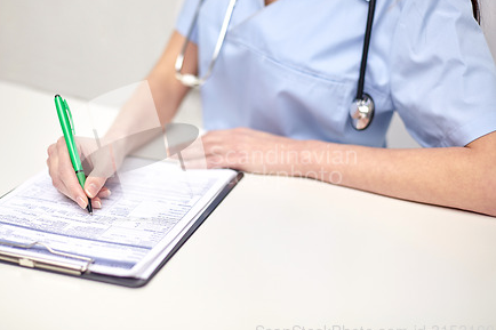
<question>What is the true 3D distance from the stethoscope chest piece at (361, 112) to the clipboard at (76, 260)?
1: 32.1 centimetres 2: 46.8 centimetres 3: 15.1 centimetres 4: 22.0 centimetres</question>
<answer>2: 46.8 centimetres</answer>
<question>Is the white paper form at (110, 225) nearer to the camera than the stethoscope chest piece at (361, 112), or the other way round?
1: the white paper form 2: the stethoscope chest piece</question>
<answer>1: the white paper form</answer>
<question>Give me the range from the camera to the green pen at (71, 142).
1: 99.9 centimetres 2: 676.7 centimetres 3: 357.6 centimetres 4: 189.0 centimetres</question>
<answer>1: 99.9 centimetres</answer>
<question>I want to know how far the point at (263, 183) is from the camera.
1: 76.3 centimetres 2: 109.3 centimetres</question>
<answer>2: 109.3 centimetres</answer>
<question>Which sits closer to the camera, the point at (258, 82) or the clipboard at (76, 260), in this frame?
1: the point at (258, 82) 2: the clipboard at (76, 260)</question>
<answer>2: the clipboard at (76, 260)</answer>
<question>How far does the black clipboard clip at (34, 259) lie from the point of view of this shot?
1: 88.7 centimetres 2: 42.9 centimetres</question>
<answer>1: 88.7 centimetres</answer>
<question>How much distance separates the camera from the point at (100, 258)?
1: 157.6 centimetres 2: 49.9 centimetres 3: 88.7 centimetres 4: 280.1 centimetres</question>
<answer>3: 88.7 centimetres</answer>
